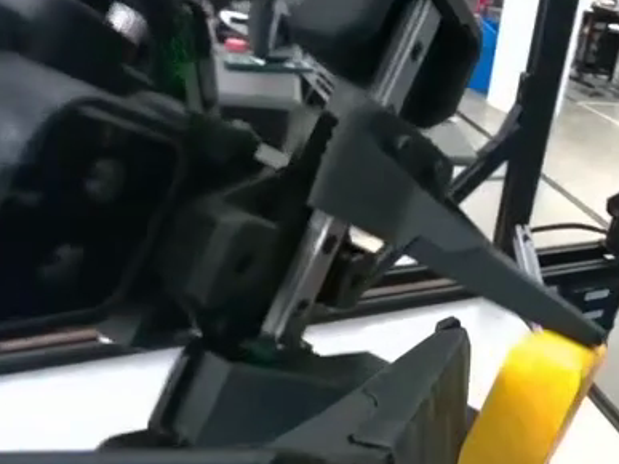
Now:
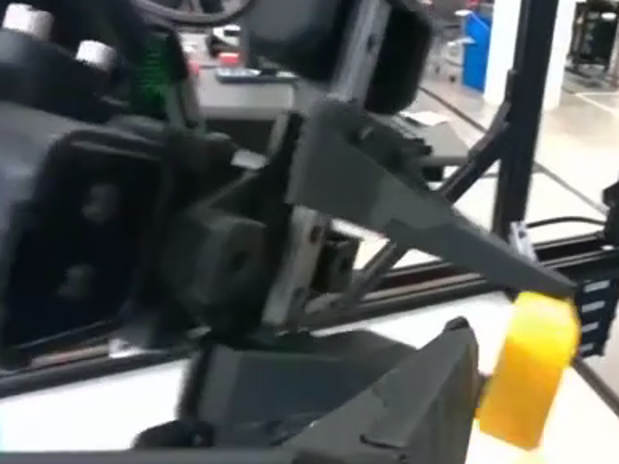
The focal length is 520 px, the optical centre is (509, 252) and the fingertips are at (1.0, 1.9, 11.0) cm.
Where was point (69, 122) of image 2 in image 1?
[81, 86]
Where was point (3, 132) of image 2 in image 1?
[6, 85]
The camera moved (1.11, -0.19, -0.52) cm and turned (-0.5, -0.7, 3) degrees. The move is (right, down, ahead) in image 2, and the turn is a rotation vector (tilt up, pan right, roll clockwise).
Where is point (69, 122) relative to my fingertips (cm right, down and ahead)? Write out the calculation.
Match in image 1: (81, 86)
Lens distortion: small
Without the rotation = (81, 86) rotated by (0.5, 0.7, -3) degrees = (82, 105)
Shift in y = 105 - 122 = -17 px
Pixels from centre = 105 - 252 = -147 px
Depth = (focal length * move down - pixels from centre * move ahead) / shift = (520 * (-0.19) - (-147) * (-0.52)) / (-17) = (-98.8 - 76.44) / (-17) = -175.24 / (-17) = 10.3 cm
Right of the camera: about -8.9 cm
Down from the camera: about -2.6 cm
From the fingertips = (right, down, depth) - fingertips = (-8.9, -2.6, 10.3) - (1.0, 1.9, 11.0) = (-9.9, -4.5, -0.7) cm
Between the fingers? no
